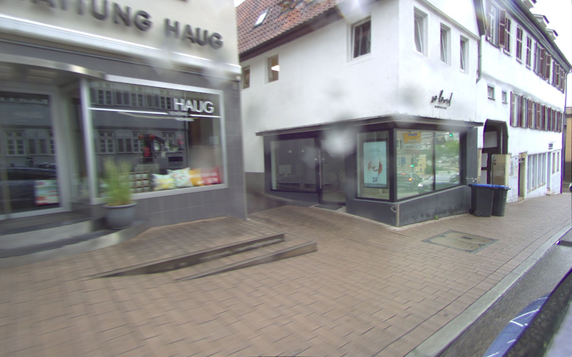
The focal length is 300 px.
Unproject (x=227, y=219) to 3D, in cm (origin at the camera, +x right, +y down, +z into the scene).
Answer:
(-120, 95, 650)

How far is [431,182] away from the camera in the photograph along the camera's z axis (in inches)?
353

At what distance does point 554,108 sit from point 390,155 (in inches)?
816

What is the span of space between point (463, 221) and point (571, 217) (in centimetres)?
540

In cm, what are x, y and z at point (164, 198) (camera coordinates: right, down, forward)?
(-235, 45, 592)

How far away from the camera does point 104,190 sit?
5004mm

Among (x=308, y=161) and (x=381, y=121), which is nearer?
(x=381, y=121)

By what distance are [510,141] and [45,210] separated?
56.6 ft

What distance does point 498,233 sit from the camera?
6986 millimetres

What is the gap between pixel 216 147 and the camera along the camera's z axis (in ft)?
23.3

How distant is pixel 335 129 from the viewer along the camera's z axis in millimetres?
8571

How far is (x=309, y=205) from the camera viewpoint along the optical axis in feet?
30.4

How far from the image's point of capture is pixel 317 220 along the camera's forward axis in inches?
294

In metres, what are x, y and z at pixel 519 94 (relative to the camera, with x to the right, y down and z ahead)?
(11.89, -3.87, 14.81)

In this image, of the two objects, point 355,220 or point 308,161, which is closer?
point 355,220

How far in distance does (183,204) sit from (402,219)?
17.3 feet

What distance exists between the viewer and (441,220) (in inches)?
332

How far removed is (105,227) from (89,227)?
291mm

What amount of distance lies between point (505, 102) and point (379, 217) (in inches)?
390

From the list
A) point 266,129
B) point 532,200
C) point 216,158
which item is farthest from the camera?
point 532,200

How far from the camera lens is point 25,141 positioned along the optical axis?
8.22 metres

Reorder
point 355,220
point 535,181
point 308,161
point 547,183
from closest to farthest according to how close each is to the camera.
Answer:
point 355,220 < point 308,161 < point 535,181 < point 547,183

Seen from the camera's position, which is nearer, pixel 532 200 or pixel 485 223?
pixel 485 223
